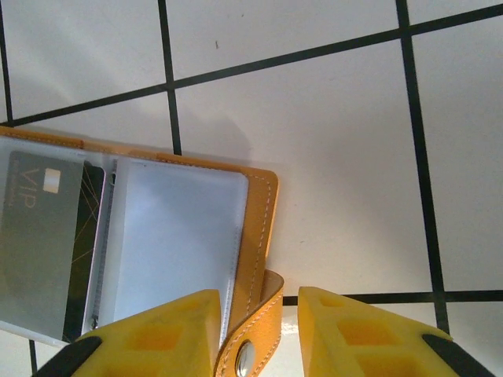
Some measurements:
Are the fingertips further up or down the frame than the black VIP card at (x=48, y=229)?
down
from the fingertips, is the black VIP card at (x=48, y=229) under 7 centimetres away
no
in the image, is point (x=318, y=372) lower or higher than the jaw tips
lower
